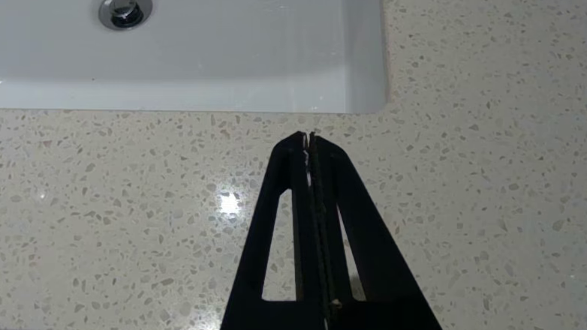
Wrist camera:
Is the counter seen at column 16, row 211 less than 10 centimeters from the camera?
no
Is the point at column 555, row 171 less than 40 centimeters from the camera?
yes
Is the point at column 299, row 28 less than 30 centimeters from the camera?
no
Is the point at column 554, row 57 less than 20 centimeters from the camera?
no
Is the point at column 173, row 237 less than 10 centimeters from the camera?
no
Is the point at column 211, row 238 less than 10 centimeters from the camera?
no
